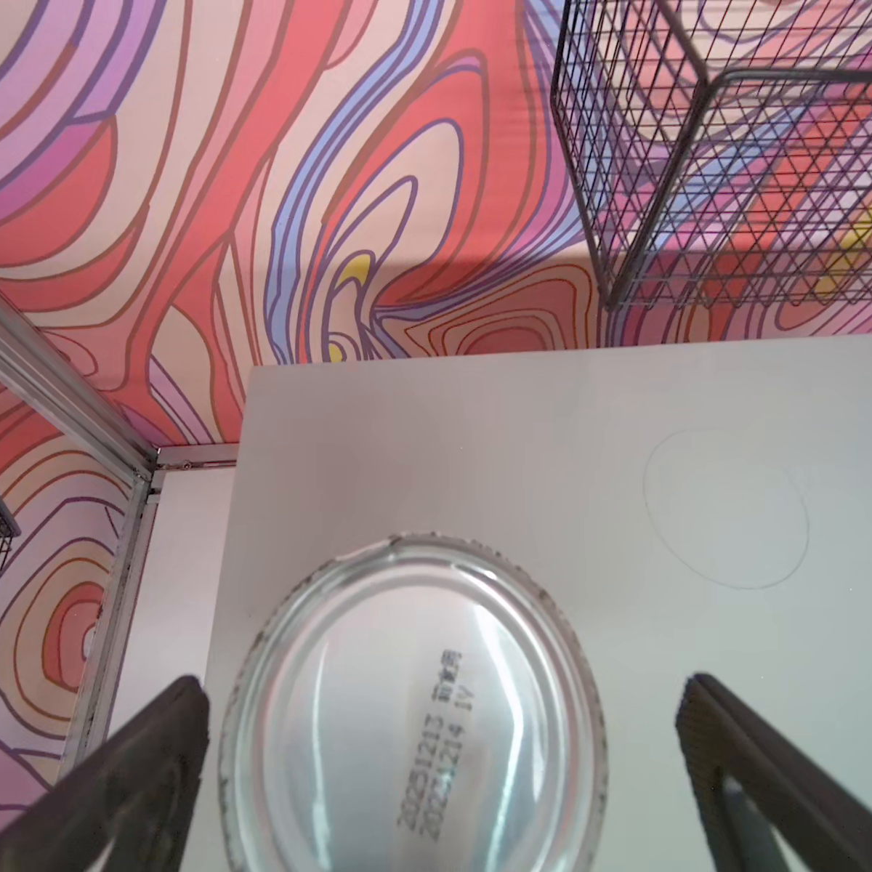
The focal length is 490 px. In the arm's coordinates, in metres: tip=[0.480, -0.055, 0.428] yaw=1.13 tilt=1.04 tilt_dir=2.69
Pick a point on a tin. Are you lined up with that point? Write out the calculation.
Tin: pixel (413, 709)
Going straight down, the gripper lands at: (440, 709)
Offset right in the picture ≈ -0.005 m
Offset up in the picture ≈ -0.001 m
Picture right, in the arm's axes = (cos(yaw), sin(yaw)) = (cos(1.13), sin(1.13)) = (0.427, 0.904)
Picture up, in the arm's axes = (-sin(yaw), cos(yaw)) = (-0.904, 0.427)
Move = offset right × picture right + offset up × picture up = -0.005 × (0.427, 0.904) + (-0.001) × (-0.904, 0.427) = (-0.001, -0.005) m
Goal = tip + move = (0.480, -0.055) + (-0.001, -0.005) = (0.479, -0.060) m
Length of the move = √((-0.001)² + (-0.005)²) = 0.005 m
Lined up (within 0.02 m)? 0.005 < 0.02, so yes
